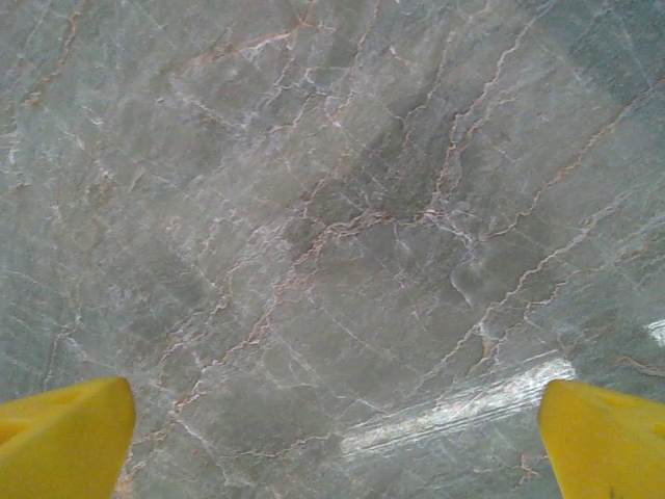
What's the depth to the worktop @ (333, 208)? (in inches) approximately 5.5 in
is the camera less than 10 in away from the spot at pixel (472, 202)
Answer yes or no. yes
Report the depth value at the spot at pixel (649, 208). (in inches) approximately 4.7 in
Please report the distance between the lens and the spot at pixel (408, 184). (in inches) approximately 5.2 in
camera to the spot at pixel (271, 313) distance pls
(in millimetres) approximately 157 mm
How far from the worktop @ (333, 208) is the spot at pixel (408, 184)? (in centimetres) approximately 2.7 cm
